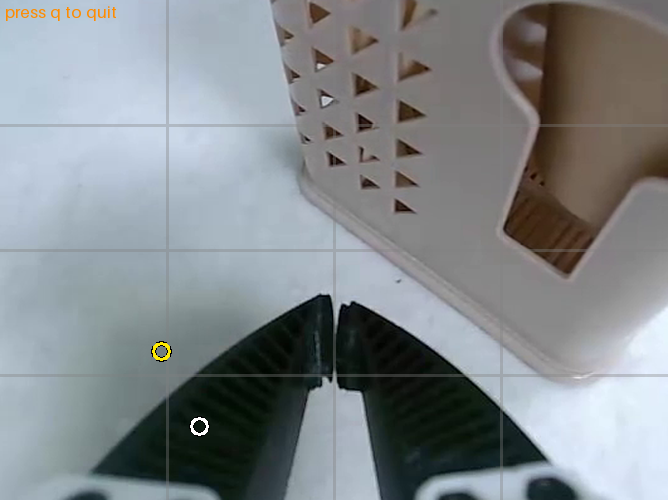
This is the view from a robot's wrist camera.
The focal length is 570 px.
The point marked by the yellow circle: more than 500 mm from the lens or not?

No.

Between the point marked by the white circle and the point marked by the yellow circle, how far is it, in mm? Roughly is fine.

Straight line: 127 mm.

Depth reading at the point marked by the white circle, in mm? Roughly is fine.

Depth: 94 mm.

